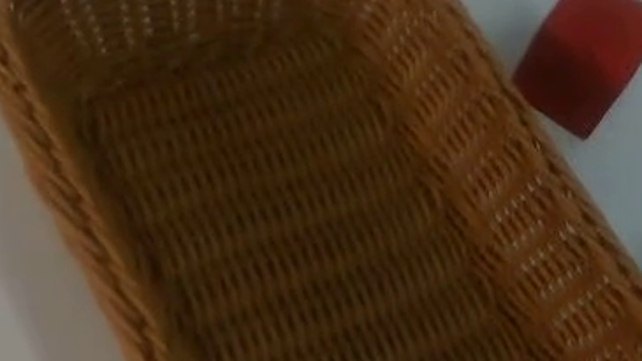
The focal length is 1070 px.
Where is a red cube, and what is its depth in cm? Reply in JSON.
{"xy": [591, 51], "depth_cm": 49.3}
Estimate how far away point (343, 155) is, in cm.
47.9
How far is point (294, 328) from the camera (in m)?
0.437
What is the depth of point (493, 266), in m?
0.466
